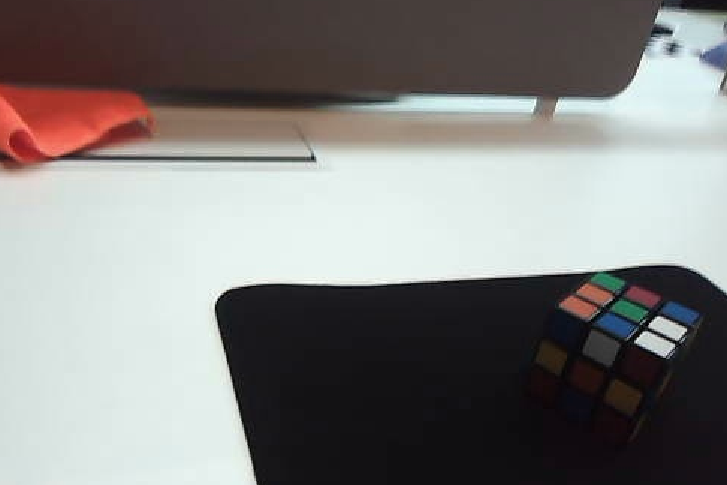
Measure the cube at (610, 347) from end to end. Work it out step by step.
Physical span ≈ 7.9 cm
Edges: (571, 420), (642, 288)
Apparent span = √((642 − 571)² + (420 − 288)²) = 150 px
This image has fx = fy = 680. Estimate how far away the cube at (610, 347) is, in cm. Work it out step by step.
Distance from the camera = focal length × physical span ÷ apparent span = 680 × 7.9 ÷ 150 = 35.8 cm
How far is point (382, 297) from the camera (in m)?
0.44
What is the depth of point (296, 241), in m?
0.49
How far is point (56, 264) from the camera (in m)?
0.44
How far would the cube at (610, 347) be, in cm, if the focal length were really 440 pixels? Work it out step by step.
Distance from the camera = focal length × physical span ÷ apparent span = 440 × 7.9 ÷ 150 = 23.2 cm
